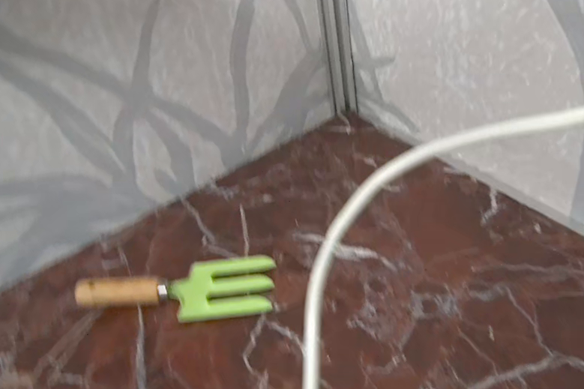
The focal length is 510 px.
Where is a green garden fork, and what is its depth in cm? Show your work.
Pixel: (220, 290)
Edge pixels: (79, 304), (274, 283)
Size in the image = √((274 - 79)² + (304 - 283)²) = 196 px
Actual size ≈ 18.8 cm
Depth = focal length · actual size / size in the image = 510 · 18.8 / 196 = 48.9 cm
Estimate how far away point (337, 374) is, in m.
0.422
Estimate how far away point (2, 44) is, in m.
0.512
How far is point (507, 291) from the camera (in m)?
0.474
